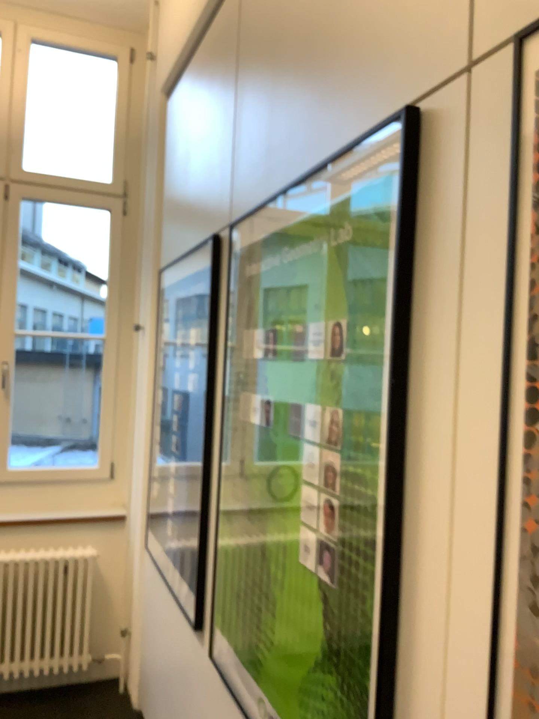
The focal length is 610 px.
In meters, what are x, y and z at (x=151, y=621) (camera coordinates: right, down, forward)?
(-0.51, 1.18, 2.68)

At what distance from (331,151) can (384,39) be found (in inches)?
9.1

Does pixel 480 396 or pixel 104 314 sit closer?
pixel 480 396

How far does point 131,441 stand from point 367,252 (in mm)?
2177

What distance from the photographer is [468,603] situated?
0.82 metres

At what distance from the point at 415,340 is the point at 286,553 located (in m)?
0.61

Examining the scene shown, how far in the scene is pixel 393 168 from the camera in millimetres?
1013

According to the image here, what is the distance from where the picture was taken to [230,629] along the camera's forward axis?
5.34 ft

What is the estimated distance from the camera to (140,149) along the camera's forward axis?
3209mm

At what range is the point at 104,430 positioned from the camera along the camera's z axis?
11.5ft

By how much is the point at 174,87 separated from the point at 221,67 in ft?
1.79

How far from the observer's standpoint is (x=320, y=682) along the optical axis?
1.14m

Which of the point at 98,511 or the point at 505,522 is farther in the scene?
the point at 98,511

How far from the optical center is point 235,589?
1610 mm

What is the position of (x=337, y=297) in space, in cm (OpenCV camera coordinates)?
(13, -10, 118)

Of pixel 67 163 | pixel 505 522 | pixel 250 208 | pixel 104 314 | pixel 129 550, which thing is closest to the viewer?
pixel 505 522

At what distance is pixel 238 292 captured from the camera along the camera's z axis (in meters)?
1.72

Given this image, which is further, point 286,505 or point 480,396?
point 286,505

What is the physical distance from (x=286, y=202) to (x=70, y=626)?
2637mm

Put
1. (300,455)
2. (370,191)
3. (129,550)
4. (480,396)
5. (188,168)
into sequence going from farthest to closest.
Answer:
(129,550), (188,168), (300,455), (370,191), (480,396)

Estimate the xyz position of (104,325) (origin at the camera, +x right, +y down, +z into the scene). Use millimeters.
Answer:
(-963, -151, 3557)

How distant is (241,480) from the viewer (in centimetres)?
162

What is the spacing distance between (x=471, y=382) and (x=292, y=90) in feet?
3.17
